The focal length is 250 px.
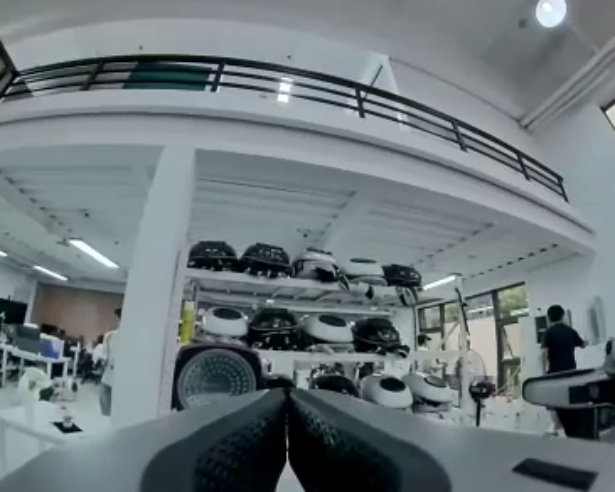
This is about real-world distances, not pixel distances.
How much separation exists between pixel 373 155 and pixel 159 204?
1.530 m

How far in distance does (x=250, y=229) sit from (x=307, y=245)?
870mm

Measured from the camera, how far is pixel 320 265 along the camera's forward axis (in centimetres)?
155.3

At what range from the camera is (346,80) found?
8.195 feet

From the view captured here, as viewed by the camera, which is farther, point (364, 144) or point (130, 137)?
point (364, 144)

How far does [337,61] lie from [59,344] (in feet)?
23.335

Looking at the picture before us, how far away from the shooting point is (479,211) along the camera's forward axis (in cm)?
222.6

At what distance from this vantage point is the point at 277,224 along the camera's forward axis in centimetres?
318.4

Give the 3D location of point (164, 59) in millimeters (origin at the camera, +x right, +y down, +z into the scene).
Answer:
(-1373, -1905, 2038)

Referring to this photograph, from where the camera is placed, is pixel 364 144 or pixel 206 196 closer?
pixel 364 144

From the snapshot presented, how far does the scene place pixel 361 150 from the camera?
1881 mm

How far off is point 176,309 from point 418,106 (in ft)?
10.222

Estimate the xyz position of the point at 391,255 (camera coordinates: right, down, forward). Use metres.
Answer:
(1.357, 0.139, 4.050)

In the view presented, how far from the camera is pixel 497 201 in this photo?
2215 mm

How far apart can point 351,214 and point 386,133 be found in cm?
94.3

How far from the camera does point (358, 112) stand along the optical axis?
93.19 inches

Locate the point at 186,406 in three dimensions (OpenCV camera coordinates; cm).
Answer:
(-35.0, 47.1, 61.2)

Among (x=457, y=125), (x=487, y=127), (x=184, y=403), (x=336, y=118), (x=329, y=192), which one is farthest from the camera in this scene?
(x=487, y=127)

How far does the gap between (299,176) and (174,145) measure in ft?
2.925

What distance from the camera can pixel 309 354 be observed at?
1.370 meters

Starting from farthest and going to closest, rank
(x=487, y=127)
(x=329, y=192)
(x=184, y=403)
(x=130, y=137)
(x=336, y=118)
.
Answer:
1. (x=487, y=127)
2. (x=329, y=192)
3. (x=336, y=118)
4. (x=130, y=137)
5. (x=184, y=403)

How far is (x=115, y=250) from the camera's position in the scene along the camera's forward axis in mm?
3887

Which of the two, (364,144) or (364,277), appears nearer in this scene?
(364,277)
